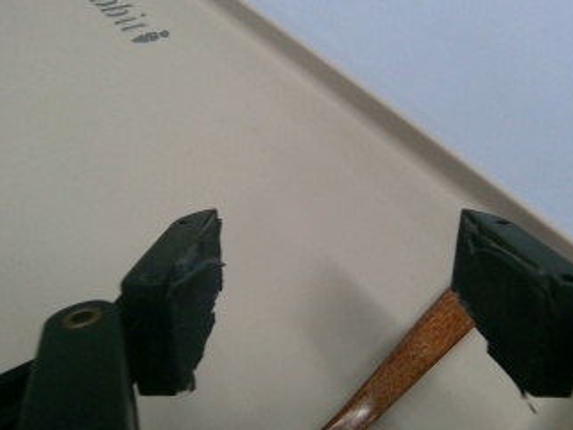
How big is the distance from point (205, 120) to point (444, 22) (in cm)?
15.6

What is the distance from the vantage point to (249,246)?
6.05 inches

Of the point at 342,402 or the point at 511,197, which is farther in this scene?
the point at 511,197

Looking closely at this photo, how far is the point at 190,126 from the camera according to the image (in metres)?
0.185

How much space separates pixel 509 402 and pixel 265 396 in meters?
0.080

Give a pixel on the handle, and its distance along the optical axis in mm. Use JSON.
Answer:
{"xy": [401, 364], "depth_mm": 129}

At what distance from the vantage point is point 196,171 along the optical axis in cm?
17.2

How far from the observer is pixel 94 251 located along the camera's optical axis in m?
0.155

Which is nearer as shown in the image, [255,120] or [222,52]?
[255,120]

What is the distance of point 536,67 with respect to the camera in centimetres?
20.7

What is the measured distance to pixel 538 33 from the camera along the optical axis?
222 mm

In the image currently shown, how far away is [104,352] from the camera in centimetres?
5.9

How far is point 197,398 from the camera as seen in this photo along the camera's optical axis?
127 mm

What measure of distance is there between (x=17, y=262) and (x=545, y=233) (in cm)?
20.3

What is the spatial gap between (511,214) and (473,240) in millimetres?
81

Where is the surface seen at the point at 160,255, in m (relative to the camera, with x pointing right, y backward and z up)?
(-0.024, -0.077, -0.008)

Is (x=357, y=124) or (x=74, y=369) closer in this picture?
(x=74, y=369)

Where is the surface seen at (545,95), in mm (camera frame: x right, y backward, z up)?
(136, -197, 63)
